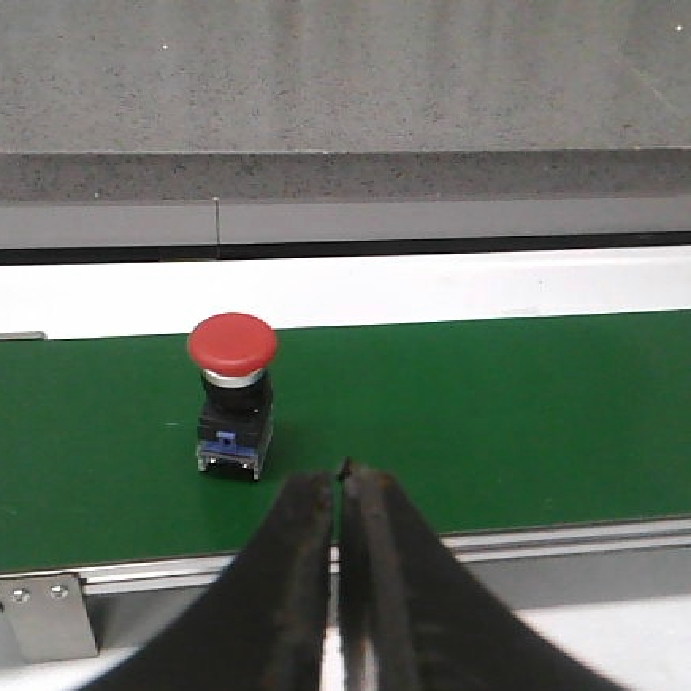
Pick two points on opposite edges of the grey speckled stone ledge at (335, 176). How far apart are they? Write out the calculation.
Real size: about 3.9 cm
Edge pixels: (335, 152), (336, 202)
Size in the image = sqrt((336 - 335)^2 + (202 - 152)^2) = 50 px
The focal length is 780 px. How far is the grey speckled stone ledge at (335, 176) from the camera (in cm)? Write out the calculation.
Distance = focal length * real size / size in the image = 780 * 3.9 / 50 = 60.8 cm
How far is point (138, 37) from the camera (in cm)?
68.9
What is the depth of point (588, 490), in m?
0.373
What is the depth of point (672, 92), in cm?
66.8
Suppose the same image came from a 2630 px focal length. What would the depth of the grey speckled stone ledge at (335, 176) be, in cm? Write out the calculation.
Distance = focal length * real size / size in the image = 2630 * 3.9 / 50 = 205.1 cm
